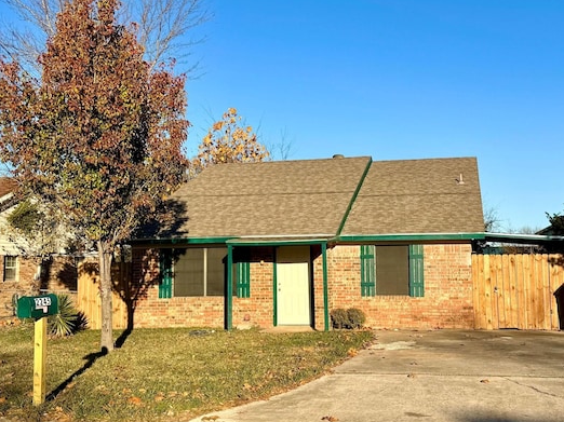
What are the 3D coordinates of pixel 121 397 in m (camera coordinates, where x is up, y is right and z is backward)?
(-2.51, -2.15, -8.55)

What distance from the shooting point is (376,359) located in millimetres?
11400

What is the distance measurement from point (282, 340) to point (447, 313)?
188 inches

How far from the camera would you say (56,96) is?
11621 millimetres

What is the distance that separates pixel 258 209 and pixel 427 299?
535 cm

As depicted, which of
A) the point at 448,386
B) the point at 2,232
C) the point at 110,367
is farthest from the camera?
the point at 2,232

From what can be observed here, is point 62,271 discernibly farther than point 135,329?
Yes

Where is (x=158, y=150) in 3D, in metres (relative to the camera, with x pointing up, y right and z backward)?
(1.19, -2.42, -12.49)

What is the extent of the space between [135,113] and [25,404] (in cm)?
571

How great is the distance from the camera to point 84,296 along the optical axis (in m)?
17.6

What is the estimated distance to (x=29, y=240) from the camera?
19.9m

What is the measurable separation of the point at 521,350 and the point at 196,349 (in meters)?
6.43

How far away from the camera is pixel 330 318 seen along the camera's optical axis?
16244mm

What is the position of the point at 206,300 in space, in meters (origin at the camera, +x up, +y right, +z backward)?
(-2.42, -2.02, -17.16)

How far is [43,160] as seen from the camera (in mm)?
11655

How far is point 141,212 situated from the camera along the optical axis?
12745mm

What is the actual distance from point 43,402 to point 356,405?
13.2 ft

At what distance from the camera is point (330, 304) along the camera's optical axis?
1660cm

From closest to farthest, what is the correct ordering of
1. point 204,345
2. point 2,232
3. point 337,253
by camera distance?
point 204,345 → point 337,253 → point 2,232

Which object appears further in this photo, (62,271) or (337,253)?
(62,271)

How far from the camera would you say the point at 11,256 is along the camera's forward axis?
23138mm

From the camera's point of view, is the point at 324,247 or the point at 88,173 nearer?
the point at 88,173

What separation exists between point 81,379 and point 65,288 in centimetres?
1485
